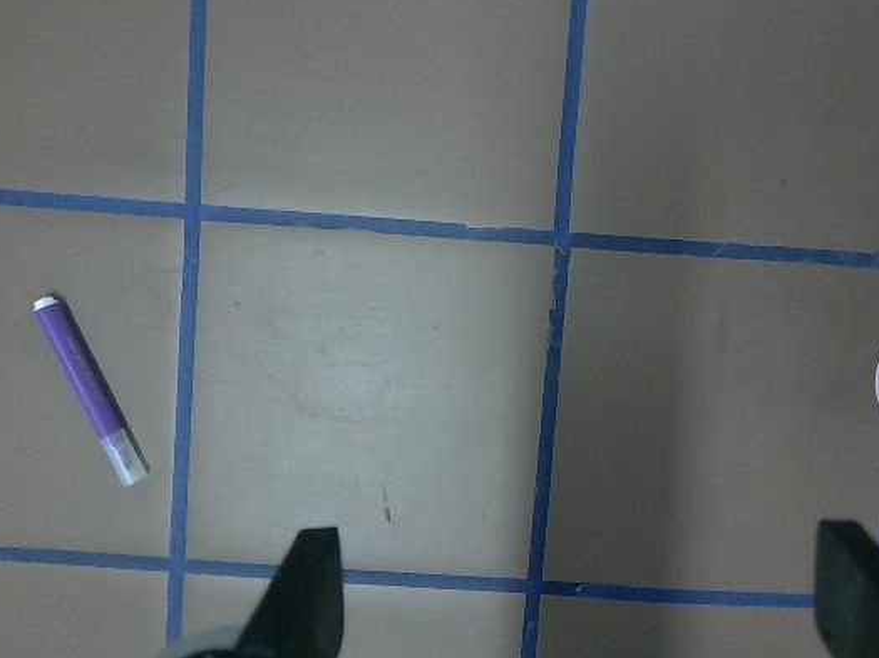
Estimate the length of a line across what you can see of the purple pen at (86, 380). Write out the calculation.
Physical size: about 13.3 cm
Opposite edges: (43, 298), (137, 479)
Size in the image = sqrt((137 - 43)^2 + (479 - 298)^2) = 204 px
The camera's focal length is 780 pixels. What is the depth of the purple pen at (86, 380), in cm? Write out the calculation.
Depth = focal length * physical size / size in the image = 780 * 13.3 / 204 = 50.9 cm
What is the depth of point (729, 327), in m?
0.518
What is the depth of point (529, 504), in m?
0.525
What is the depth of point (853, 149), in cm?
50.9
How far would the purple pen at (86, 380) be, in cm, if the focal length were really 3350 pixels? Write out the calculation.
Depth = focal length * physical size / size in the image = 3350 * 13.3 / 204 = 218.4 cm
